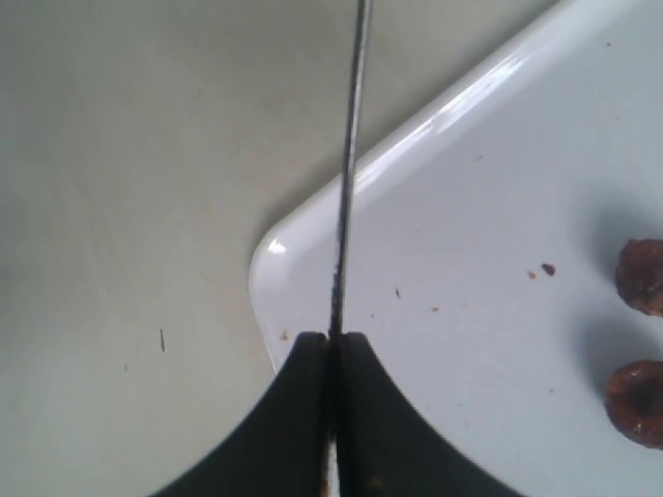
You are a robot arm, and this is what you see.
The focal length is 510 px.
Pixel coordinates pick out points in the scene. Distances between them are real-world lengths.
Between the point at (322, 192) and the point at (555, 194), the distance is 4.2 inches.
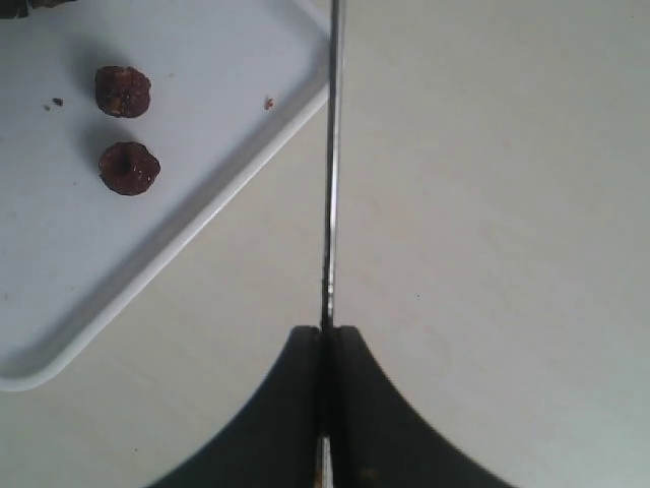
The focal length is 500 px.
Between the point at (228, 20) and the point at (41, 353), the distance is 7.9 inches.
